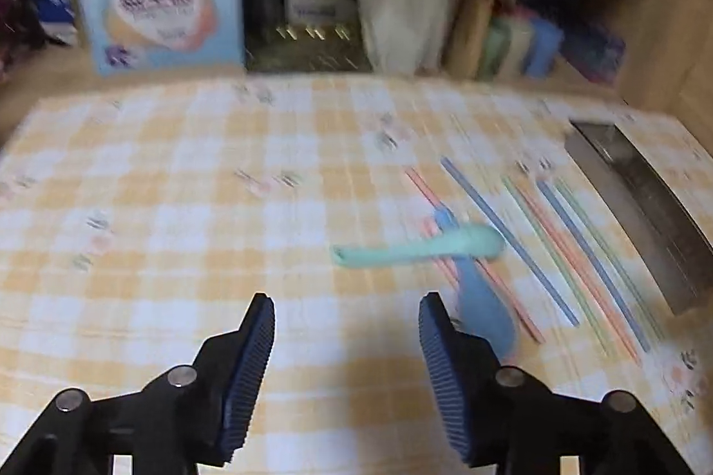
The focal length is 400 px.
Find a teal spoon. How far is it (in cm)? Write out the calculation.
Location: (474, 238)
Edges: (331, 252), (503, 239)
Span in pixels = sqrt((503 - 331)^2 + (252 - 239)^2) = 172 px
True span: about 15.0 cm
Depth = focal length * true span / span in pixels = 400 * 15.0 / 172 = 34.9 cm
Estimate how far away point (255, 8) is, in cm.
66.8
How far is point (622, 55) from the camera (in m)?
0.651
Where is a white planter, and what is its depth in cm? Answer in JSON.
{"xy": [406, 23], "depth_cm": 52.7}
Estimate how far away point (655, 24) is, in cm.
54.1
